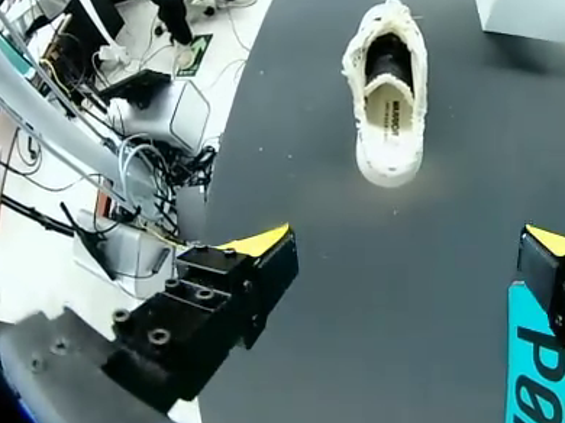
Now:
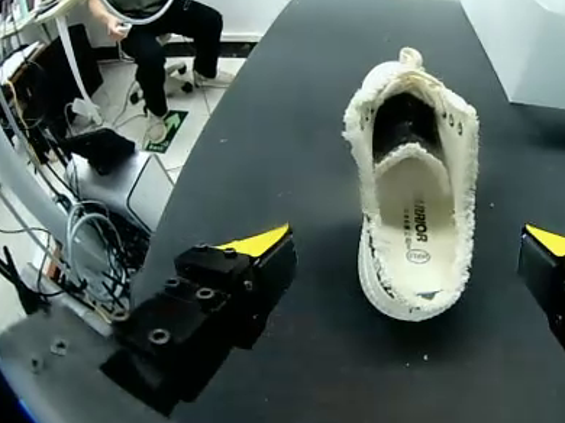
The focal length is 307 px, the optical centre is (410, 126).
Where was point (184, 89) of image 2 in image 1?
[206, 13]
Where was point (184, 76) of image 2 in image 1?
[205, 1]
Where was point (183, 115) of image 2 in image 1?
[208, 37]
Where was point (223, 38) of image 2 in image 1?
out of view
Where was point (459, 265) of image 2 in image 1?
[414, 151]
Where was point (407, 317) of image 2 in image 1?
[380, 182]
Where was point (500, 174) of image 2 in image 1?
[463, 90]
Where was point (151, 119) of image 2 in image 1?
[178, 48]
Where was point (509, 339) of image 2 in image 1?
[451, 208]
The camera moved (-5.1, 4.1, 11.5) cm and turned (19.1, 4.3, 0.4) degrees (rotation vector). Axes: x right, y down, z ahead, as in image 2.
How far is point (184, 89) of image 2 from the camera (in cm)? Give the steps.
Same point in image 1: (206, 13)
Lens distortion: too large to triangulate
Estimated depth: about 135.8 cm
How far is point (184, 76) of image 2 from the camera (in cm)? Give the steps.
Same point in image 1: (205, 1)
Lens distortion: too large to triangulate
Estimated depth: about 143.1 cm
